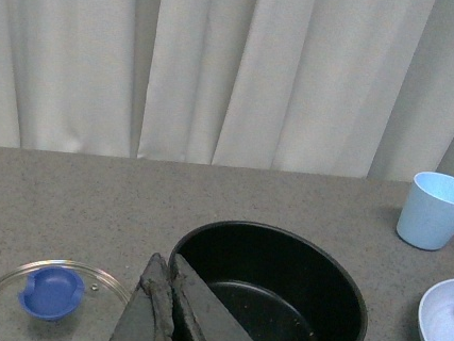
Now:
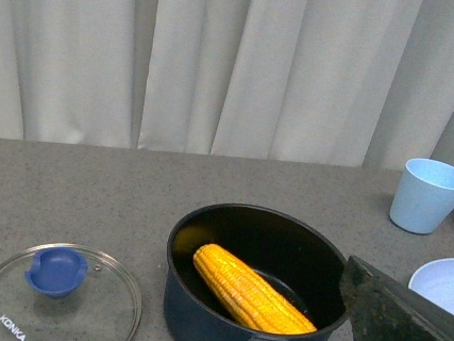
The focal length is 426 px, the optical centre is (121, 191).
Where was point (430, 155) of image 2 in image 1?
[437, 165]
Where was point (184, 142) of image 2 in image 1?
[185, 151]
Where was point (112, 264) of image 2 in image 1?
[110, 283]
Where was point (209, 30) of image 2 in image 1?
[212, 37]
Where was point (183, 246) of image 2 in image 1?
hidden
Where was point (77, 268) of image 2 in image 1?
[72, 289]
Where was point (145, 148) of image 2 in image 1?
[144, 158]
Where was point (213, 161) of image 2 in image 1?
[214, 171]
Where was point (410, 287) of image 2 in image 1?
[421, 308]
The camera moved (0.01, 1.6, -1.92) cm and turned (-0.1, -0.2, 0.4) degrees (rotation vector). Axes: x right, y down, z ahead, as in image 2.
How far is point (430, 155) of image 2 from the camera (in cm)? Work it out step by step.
Same point in image 1: (437, 165)
Lens distortion: small
Corrected for the turn = (437, 165) rotated by (0.1, 0.2, -0.4) degrees = (439, 162)
Shift in x = 439 − 430 = 9 px, too small to triangulate
Depth by eye ≈ 71.2 cm
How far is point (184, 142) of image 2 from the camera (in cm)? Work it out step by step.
Same point in image 1: (185, 151)
Lens distortion: small
Corrected for the turn = (185, 151) rotated by (0.1, 0.2, -0.4) degrees = (186, 150)
Shift in y = 150 − 142 = 8 px, too small to triangulate
Depth by eye ≈ 72.1 cm
